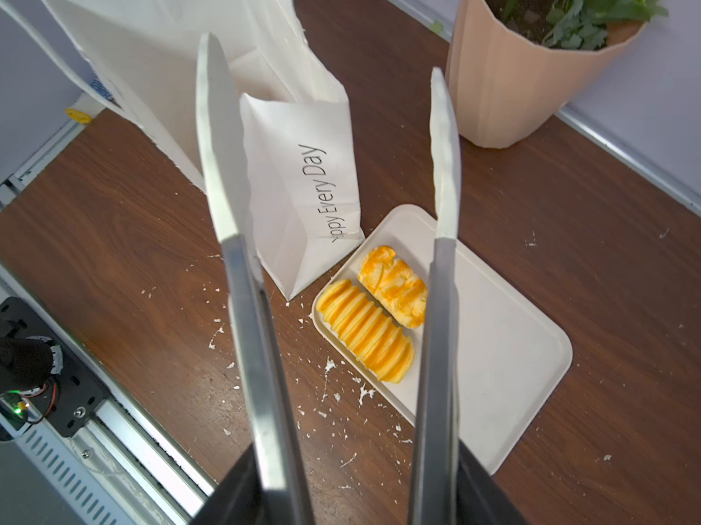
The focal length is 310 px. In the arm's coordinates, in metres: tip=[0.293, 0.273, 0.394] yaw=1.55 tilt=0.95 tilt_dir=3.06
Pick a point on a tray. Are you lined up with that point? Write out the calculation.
Tray: pixel (515, 350)
Where the gripper would land if it went straight down: (320, 456)
Error right in the picture ≈ 0.269 m
Error up in the picture ≈ 0.128 m
Picture right, in the arm's axes = (cos(yaw), sin(yaw)) = (cos(1.55), sin(1.55)) = (0.021, 1.000)
Picture up, in the arm's axes = (-sin(yaw), cos(yaw)) = (-1.000, 0.021)
Move = error right · picture right + error up · picture up = 0.269 · (0.021, 1.000) + 0.128 · (-1.000, 0.021) = (-0.122, 0.272) m
New position = tip + move = (0.293, 0.273) + (-0.122, 0.272) = (0.171, 0.545) m
Distance to move = √((-0.122)² + 0.272²) = 0.298 m
Lined up (within 0.02 m)? 0.298 ≥ 0.02, so no
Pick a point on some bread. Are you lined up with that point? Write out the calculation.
Bread: pixel (366, 329)
Where the gripper would land if it went straight down: (320, 456)
Error right in the picture ≈ 0.049 m
Error up in the picture ≈ 0.131 m
Picture right, in the arm's axes = (cos(yaw), sin(yaw)) = (cos(1.55), sin(1.55)) = (0.021, 1.000)
Picture up, in the arm's axes = (-sin(yaw), cos(yaw)) = (-1.000, 0.021)
Move = error right · picture right + error up · picture up = 0.049 · (0.021, 1.000) + 0.131 · (-1.000, 0.021) = (-0.130, 0.052) m
New position = tip + move = (0.293, 0.273) + (-0.130, 0.052) = (0.163, 0.325) m
Distance to move = √((-0.130)² + 0.052²) = 0.140 m
Lined up (within 0.02 m)? 0.140 ≥ 0.02, so no
